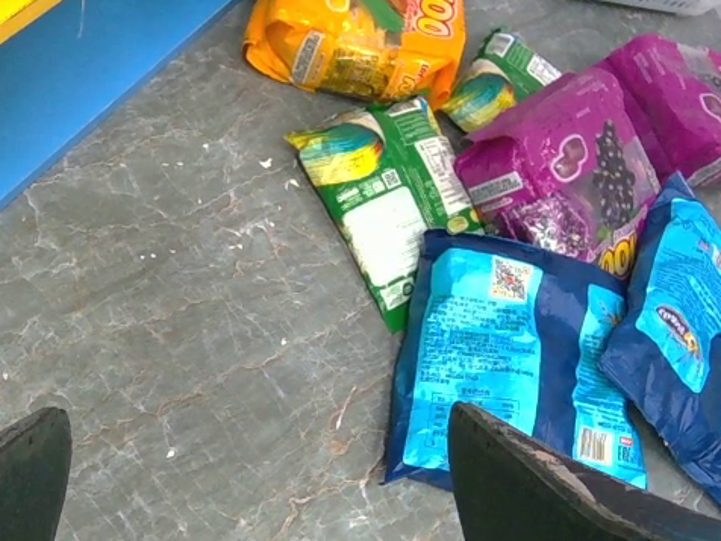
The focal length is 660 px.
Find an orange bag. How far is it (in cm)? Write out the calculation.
Location: (350, 34)
Opposite edges: (246, 40), (464, 40)
Span in pixels = 464 - 246 = 218 px
Real span ≈ 16.8 cm
Distance from the camera = focal length * real span / span in pixels = 660 * 16.8 / 218 = 50.9 cm
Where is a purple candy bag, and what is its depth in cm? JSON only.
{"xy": [720, 137], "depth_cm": 53.8}
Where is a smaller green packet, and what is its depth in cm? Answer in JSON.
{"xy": [376, 156], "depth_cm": 47.3}
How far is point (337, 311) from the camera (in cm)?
45.6
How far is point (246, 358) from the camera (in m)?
0.426
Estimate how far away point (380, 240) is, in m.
0.466
